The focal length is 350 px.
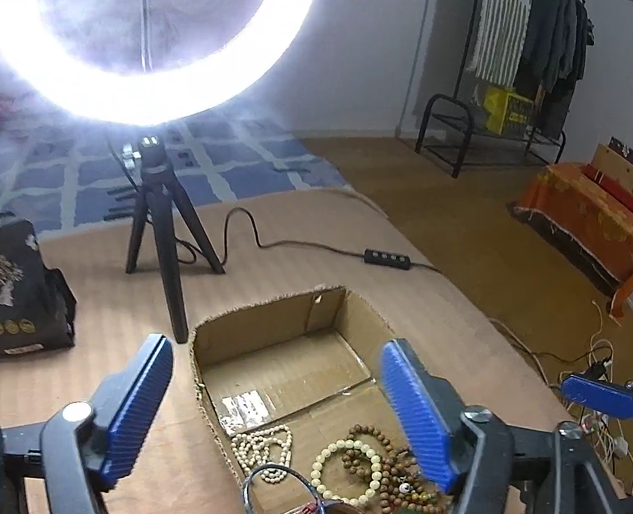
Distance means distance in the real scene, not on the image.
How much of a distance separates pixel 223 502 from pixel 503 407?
30.6 cm

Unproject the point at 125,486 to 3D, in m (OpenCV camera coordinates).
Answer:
(-0.147, 0.187, 0.209)

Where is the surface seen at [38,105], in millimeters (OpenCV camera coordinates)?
(-759, -426, 687)

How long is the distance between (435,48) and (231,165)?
5.869 feet

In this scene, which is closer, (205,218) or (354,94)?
(205,218)

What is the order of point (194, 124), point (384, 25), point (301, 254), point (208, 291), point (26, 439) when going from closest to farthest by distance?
point (26, 439), point (208, 291), point (301, 254), point (194, 124), point (384, 25)

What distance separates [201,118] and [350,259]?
700 millimetres

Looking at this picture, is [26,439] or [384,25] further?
[384,25]

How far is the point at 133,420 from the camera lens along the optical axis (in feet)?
0.246

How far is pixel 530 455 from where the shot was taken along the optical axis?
0.067m

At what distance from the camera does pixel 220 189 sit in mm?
613

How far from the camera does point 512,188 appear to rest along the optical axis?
1815 millimetres

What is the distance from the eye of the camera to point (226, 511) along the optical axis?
21.6 centimetres

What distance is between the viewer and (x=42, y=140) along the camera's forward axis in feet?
2.279

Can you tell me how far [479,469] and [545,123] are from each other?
8.671 feet

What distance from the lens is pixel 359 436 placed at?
11.36 inches

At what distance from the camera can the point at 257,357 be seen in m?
0.335

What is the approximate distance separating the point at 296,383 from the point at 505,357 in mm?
276

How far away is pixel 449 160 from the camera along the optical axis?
187.0 cm

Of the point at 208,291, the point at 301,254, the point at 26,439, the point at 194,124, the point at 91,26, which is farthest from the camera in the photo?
the point at 194,124

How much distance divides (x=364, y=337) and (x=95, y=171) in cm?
61.4

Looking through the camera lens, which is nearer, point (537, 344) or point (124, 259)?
point (124, 259)

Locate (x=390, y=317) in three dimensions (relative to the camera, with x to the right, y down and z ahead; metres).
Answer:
(0.091, 0.073, 0.420)
